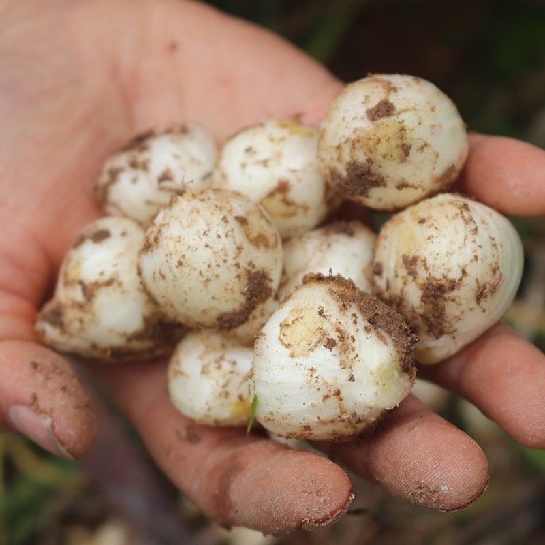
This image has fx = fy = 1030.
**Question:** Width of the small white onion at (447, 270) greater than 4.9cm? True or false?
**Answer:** False

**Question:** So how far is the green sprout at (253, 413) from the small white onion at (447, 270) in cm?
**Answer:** 4.5

